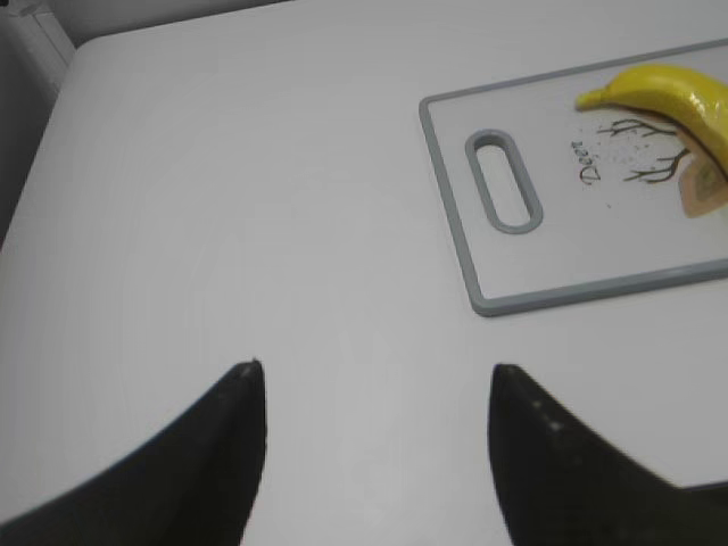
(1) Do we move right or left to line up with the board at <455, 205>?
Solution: Hmm, right.
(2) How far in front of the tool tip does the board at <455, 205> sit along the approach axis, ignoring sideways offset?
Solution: 31.1 cm more.
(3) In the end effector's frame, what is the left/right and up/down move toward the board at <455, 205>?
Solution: You'd move 6.4 cm to the right and 4.0 cm down.
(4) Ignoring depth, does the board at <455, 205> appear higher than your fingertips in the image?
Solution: Yes.
